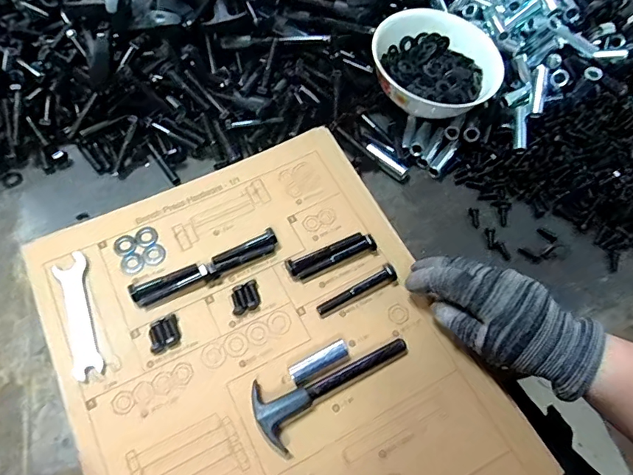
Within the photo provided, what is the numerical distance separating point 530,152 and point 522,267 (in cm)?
12.6

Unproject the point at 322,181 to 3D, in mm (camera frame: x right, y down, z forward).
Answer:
(6, -55, 450)

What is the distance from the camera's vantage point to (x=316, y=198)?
442 mm

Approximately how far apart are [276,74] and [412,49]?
0.16 meters

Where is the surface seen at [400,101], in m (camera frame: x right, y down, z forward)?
(0.086, -0.139, 0.467)

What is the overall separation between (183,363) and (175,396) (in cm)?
2.5

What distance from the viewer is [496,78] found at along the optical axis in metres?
0.47

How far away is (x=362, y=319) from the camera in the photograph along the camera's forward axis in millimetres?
389

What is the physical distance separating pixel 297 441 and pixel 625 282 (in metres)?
0.35

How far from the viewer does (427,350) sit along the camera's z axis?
1.226 ft

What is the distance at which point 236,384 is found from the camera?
362 mm

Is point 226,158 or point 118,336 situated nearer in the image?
point 118,336

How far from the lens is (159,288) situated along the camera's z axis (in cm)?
38.6

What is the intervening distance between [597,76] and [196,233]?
0.42m

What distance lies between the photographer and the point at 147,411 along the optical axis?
1.149ft

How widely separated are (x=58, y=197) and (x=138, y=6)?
0.22 m

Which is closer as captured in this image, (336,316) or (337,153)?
(336,316)

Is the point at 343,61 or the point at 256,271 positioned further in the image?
the point at 343,61

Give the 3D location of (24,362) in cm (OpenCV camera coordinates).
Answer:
(-25.3, 10.8, 39.2)

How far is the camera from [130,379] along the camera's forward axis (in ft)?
1.18

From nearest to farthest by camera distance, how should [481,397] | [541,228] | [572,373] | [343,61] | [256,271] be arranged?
[572,373], [481,397], [256,271], [541,228], [343,61]

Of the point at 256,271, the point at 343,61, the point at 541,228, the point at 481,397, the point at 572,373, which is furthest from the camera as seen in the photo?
the point at 343,61

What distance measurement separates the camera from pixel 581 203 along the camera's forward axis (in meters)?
0.46
